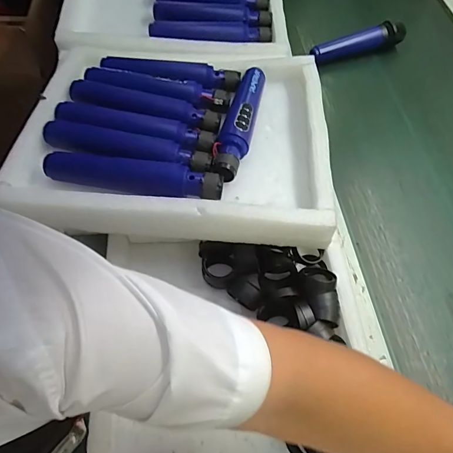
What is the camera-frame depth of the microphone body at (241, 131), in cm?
48.3
